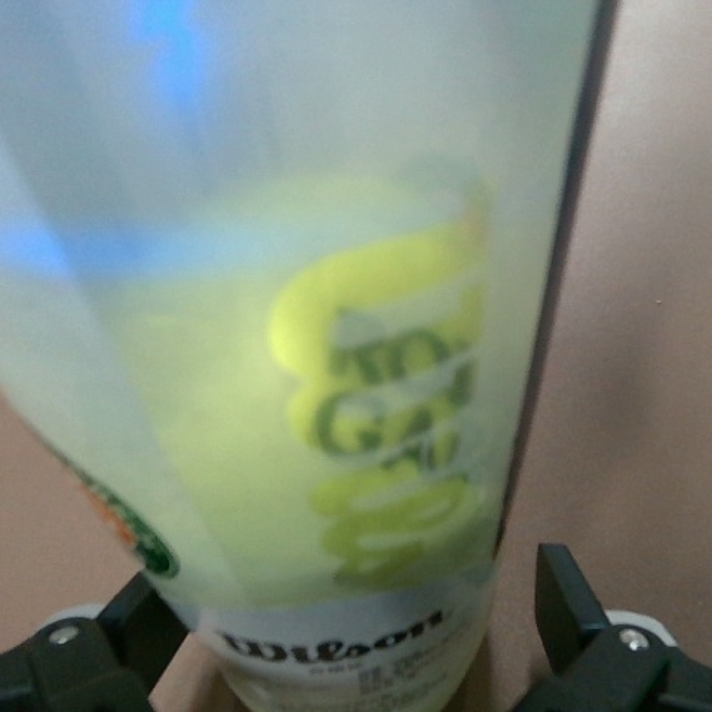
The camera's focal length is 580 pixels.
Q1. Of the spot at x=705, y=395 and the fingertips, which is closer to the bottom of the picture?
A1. the fingertips

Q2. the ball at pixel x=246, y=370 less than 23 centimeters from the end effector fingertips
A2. yes

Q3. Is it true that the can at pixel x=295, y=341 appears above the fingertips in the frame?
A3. yes

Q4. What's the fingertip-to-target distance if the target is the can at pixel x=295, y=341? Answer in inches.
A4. about 4.5 inches

